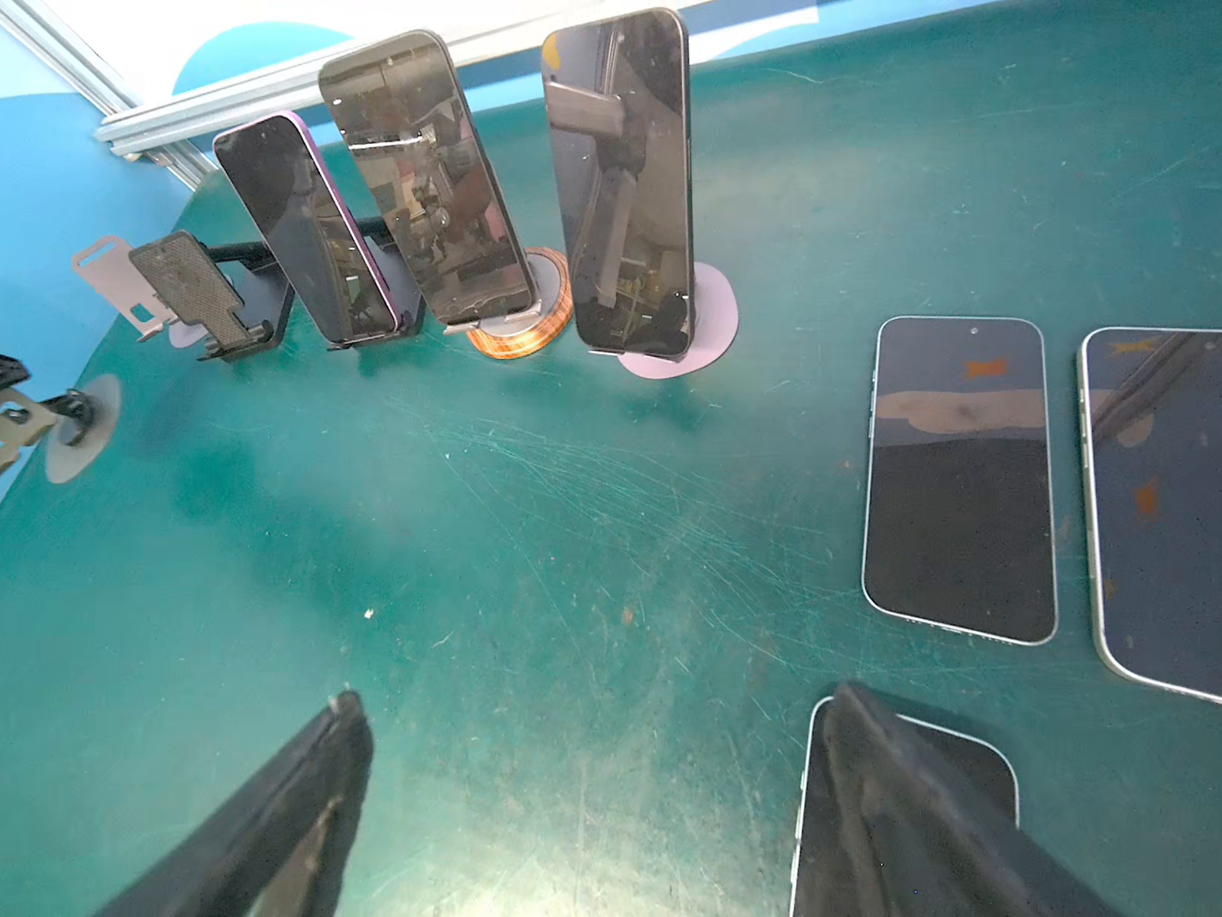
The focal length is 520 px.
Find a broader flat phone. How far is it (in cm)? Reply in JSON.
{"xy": [1200, 516], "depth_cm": 20.9}
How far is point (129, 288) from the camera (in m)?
0.48
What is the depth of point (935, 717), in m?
0.21
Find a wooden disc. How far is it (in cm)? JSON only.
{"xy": [525, 337], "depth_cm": 36.4}
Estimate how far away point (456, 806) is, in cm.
25.8
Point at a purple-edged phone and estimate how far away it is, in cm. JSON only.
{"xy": [304, 230], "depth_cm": 36.0}
